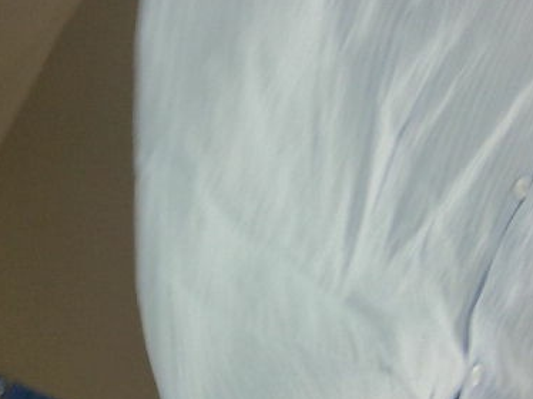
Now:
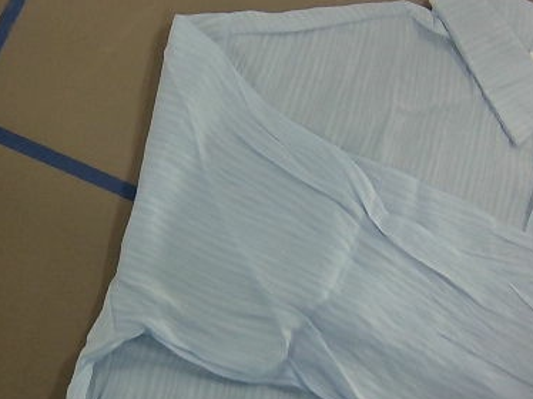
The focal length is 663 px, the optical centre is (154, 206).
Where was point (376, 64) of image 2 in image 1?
out of view
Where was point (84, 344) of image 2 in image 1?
out of view
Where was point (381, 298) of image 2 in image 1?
out of view
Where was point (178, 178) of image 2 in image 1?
out of view
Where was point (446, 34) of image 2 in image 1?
out of view
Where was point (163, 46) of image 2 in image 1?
out of view
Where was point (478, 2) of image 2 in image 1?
out of view
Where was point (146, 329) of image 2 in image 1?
out of view
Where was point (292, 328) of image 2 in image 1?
out of view
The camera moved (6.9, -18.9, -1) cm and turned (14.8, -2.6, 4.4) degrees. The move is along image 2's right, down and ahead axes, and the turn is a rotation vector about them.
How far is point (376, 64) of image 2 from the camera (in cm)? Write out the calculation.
In image 1: out of view, so can't triangulate
Depth ≈ 46.6 cm
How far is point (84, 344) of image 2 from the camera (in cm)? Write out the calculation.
In image 1: out of view, so can't triangulate
Depth ≈ 38.5 cm
